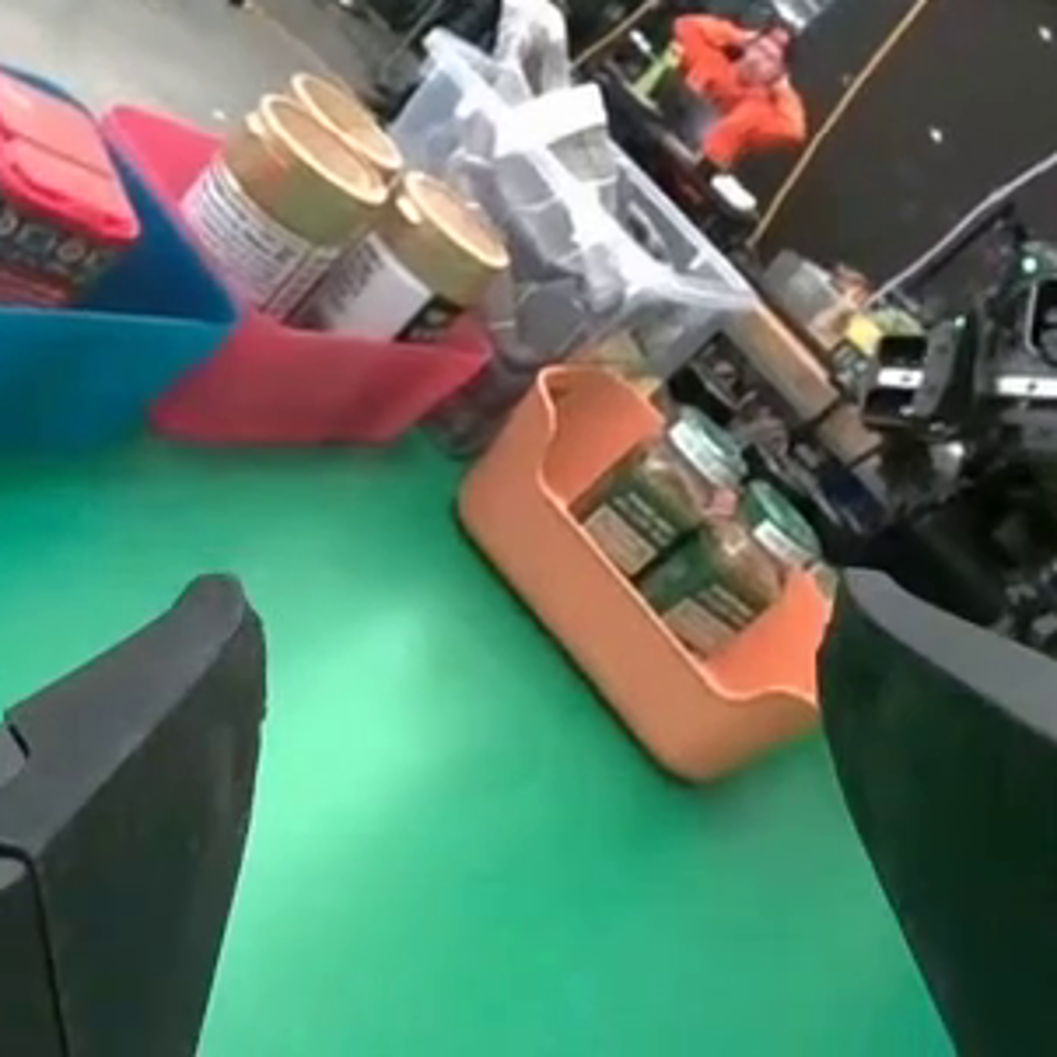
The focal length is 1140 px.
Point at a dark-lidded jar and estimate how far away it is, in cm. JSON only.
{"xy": [670, 484], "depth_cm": 54.3}
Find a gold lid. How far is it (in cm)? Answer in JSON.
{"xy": [327, 96], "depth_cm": 47.9}
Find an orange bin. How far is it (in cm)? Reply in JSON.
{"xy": [708, 708], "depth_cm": 49.7}
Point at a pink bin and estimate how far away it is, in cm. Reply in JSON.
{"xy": [295, 386], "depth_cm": 45.3}
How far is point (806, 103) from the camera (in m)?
4.61
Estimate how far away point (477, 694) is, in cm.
46.1
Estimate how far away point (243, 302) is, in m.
0.40
